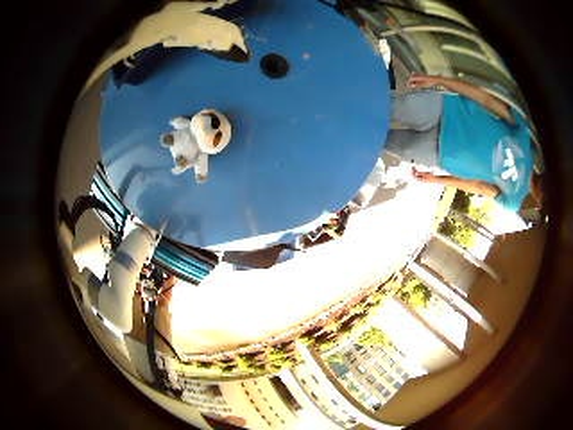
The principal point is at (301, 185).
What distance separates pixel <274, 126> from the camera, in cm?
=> Roughly 31.1 cm
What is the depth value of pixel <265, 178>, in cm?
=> Roughly 35.5 cm
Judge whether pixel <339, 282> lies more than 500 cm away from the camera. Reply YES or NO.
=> NO
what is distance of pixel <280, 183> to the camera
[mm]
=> Roughly 380 mm
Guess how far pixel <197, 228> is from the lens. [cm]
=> Roughly 31.7 cm
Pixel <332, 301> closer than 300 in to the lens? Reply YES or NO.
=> YES
